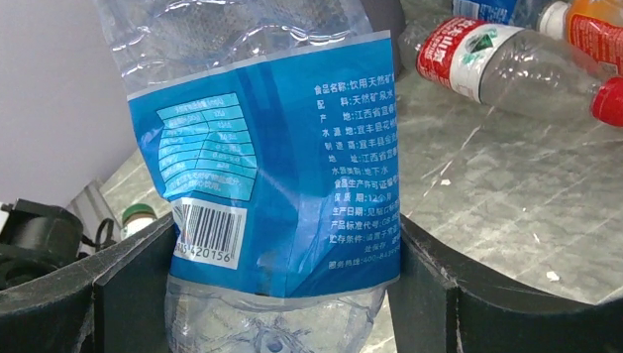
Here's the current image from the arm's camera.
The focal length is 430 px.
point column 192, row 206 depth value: 11.0 cm
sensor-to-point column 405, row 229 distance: 11.9 cm
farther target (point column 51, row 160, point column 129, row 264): Point column 51, row 160
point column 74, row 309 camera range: 7.3 cm
